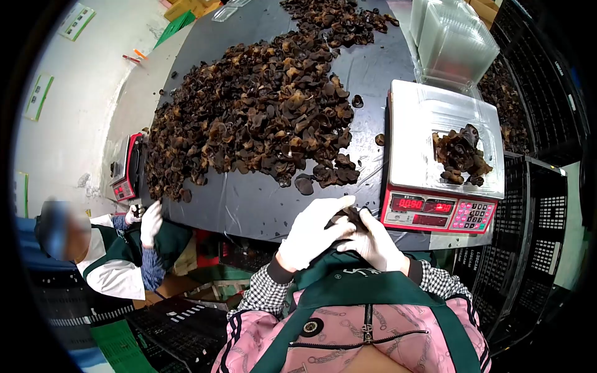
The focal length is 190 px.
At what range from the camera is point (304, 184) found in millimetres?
438

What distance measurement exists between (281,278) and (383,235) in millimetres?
201

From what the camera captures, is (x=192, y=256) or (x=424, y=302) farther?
(x=192, y=256)

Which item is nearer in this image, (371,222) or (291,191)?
(371,222)

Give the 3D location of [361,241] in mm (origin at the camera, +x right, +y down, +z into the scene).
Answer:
(116, 119, 368)

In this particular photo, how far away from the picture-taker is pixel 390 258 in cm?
30.3

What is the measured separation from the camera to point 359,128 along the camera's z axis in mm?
444

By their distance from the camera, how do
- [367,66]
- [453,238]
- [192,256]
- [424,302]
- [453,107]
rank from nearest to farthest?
1. [424,302]
2. [453,107]
3. [453,238]
4. [367,66]
5. [192,256]

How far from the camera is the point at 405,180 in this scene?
1.015ft

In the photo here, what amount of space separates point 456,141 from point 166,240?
43.29 inches

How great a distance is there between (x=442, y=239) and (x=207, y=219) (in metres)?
0.66

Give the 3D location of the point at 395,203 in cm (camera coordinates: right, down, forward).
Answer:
(18.2, 4.0, 35.0)

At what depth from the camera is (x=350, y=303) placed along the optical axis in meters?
0.22

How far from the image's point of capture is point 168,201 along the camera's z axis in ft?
1.91

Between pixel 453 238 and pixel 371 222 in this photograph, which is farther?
pixel 453 238

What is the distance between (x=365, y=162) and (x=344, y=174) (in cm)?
6.6

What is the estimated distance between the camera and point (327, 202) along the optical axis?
1.104ft

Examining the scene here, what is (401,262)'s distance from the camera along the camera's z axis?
0.30 meters

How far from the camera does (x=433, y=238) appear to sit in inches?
14.56

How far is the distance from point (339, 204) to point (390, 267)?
0.16 meters

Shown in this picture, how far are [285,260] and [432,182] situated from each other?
0.30 meters

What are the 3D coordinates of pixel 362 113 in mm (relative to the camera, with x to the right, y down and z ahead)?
(148, -178, 448)

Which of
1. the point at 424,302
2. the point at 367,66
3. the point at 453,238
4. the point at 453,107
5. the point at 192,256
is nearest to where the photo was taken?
the point at 424,302
